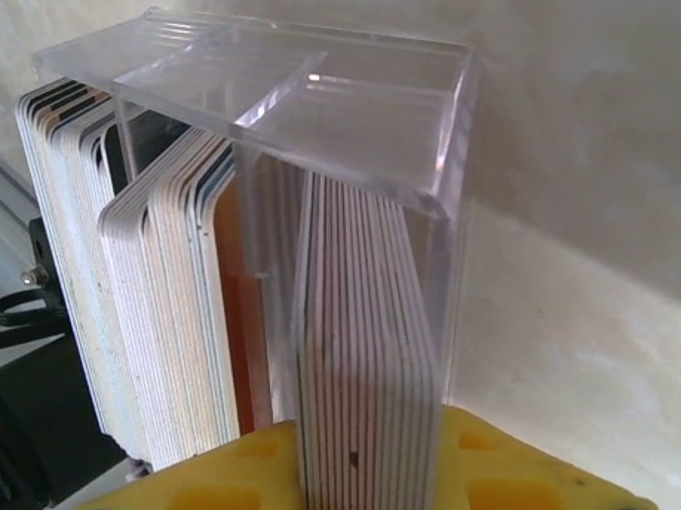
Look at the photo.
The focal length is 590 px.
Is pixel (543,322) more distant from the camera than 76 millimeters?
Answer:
yes
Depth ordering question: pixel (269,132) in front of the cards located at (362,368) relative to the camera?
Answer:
no
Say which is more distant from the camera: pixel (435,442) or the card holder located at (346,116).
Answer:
the card holder located at (346,116)
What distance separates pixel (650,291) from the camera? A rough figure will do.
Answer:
about 11 centimeters
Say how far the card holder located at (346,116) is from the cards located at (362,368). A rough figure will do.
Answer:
about 4 centimeters
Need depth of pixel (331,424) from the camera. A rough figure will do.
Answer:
about 7 centimeters
